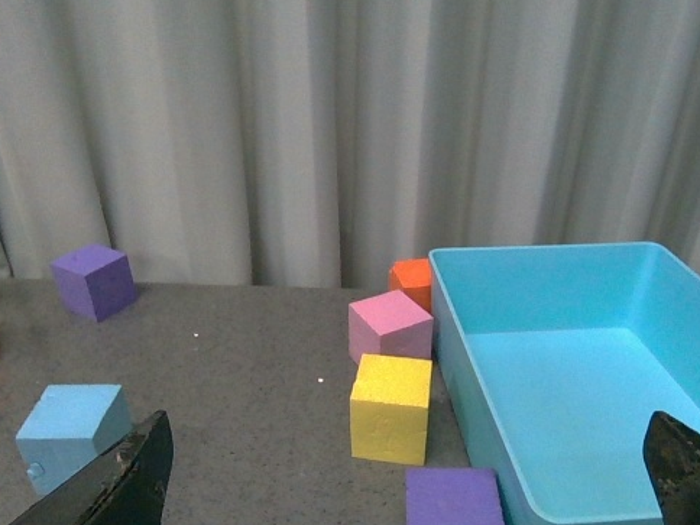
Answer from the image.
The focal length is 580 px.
If the end effector travels 60 centimetres straight along where it's pointed, does it stop short of the nicked block? (Y/N)
Answer:
N
how far left right up down to get on the nicked block
Answer:
20.5 centimetres to the left / 21.3 centimetres down
